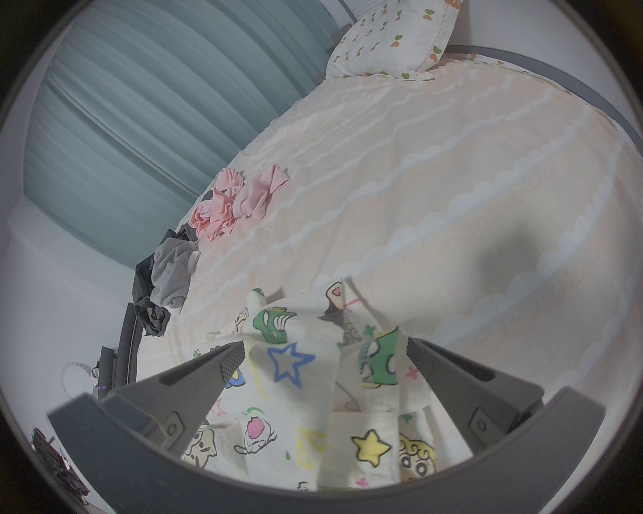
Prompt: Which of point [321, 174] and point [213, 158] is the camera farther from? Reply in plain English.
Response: I think point [213, 158].

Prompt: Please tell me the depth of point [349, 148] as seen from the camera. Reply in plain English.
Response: Its depth is about 238 mm.

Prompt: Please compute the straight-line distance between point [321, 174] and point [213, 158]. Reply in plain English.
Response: It's about 1372 mm.

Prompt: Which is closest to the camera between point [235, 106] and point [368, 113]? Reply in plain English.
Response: Point [368, 113] is closer to the camera.

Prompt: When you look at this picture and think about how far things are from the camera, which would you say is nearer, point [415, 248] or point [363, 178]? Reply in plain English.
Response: Point [415, 248] sits closer.

